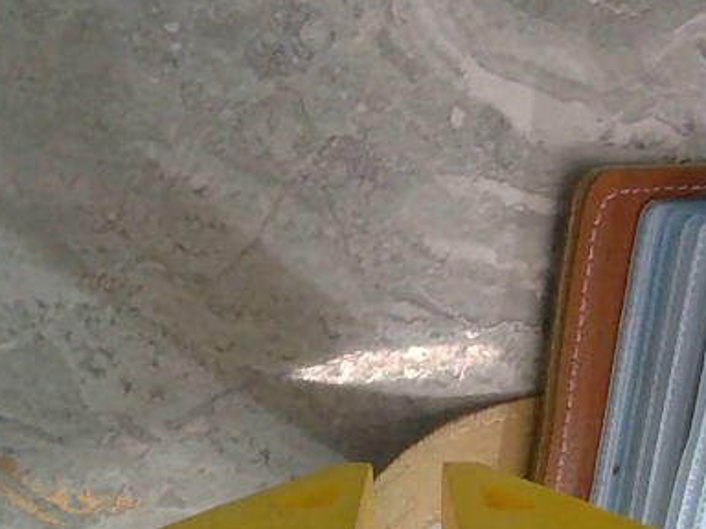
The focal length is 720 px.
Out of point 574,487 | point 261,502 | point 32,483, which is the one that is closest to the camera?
point 261,502

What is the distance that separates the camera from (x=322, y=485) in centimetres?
8.3

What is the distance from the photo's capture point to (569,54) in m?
0.106

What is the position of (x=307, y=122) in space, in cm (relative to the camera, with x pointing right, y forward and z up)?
(-0.6, 9.7, 1.9)

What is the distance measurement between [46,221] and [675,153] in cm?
9.8

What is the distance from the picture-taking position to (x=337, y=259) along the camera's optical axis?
106 mm

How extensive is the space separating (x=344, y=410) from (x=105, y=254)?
0.145 ft

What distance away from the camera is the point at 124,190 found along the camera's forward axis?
9.3cm

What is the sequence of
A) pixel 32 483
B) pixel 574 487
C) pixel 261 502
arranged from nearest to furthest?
pixel 261 502 → pixel 32 483 → pixel 574 487

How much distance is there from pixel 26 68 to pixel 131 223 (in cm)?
2.2

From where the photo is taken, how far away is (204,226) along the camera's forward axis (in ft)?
0.320

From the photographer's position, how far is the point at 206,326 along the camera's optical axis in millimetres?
103

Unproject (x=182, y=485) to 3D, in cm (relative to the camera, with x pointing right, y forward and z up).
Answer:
(-2.5, 11.0, -3.3)

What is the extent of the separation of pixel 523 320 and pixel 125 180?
0.067 m

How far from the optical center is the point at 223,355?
105 mm

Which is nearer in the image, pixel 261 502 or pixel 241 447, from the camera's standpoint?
pixel 261 502

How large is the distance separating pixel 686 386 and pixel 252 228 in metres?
0.077

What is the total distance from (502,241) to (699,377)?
0.041 metres

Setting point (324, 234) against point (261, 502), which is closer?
point (261, 502)

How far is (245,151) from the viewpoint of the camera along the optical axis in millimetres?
96

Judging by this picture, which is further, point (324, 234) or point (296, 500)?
point (324, 234)

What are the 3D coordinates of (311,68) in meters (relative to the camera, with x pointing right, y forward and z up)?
(-0.005, 0.095, 0.026)

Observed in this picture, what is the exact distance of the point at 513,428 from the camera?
0.416 feet
